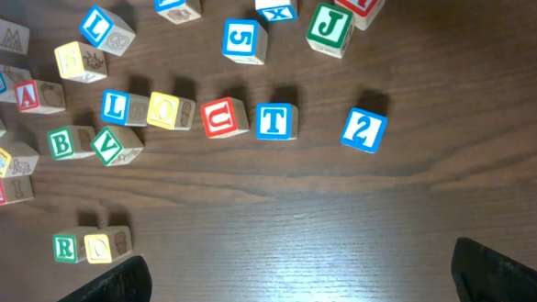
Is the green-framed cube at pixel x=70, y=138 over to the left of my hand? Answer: yes
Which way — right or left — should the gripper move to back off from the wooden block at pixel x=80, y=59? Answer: right
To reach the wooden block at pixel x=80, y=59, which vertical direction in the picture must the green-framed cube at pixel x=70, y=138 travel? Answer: up
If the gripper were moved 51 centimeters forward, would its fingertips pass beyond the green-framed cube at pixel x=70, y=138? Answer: yes
